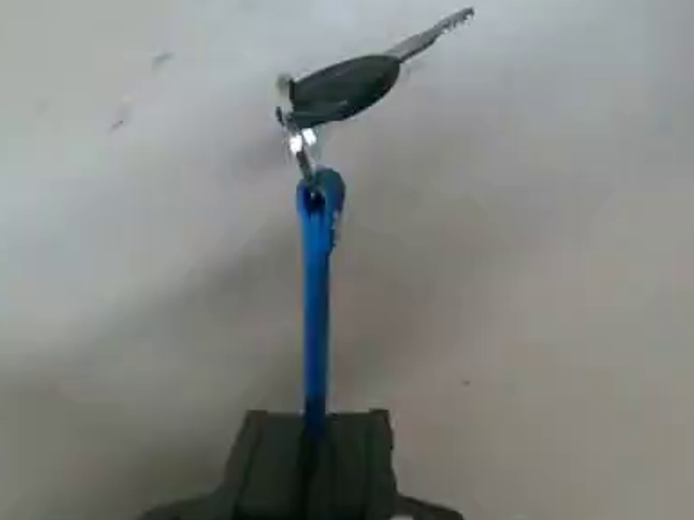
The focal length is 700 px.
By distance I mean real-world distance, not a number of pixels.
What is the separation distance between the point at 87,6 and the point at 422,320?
0.721ft

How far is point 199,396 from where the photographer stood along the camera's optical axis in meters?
0.375

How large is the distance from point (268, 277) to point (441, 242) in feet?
0.290

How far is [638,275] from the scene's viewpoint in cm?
34.7

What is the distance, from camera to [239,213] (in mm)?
345

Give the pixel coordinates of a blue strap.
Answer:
[317, 277]

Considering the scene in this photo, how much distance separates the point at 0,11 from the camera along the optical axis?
0.320 meters

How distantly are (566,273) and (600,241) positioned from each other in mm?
23

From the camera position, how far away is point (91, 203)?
346 millimetres

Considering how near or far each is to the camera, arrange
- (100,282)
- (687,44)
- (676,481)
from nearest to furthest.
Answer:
1. (687,44)
2. (100,282)
3. (676,481)

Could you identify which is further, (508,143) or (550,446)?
(550,446)

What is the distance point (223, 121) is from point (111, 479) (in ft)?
0.684

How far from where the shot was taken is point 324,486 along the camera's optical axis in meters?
0.120

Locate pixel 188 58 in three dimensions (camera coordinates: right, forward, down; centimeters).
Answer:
(-7.4, 32.4, -9.4)

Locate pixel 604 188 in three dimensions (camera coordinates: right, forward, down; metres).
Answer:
(0.125, 0.335, -0.035)

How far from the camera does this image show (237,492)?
117 millimetres

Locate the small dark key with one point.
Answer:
[358, 82]

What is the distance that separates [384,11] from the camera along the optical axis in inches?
12.38

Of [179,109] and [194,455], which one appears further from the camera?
[194,455]
